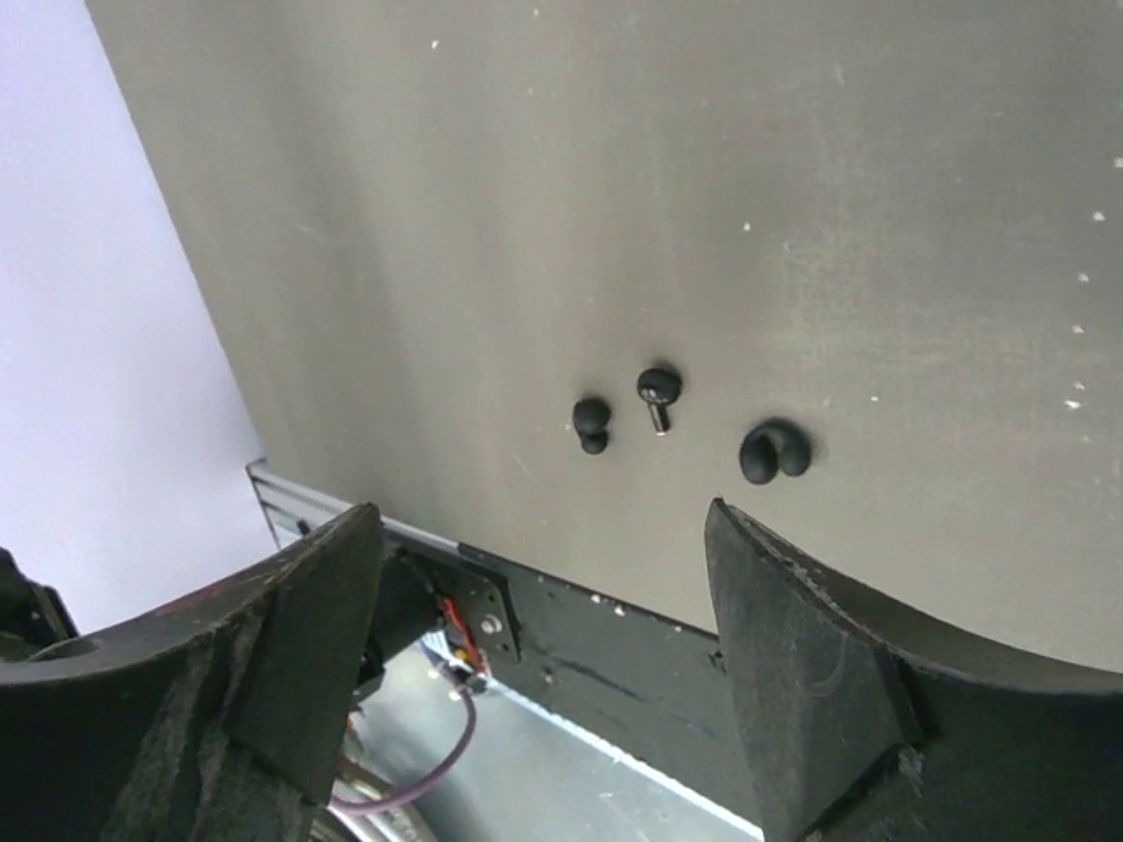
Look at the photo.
- Set the gripper width for the black earbud located at <778, 446>: how wide is it (centimetres)? Digits only.
= 2.7
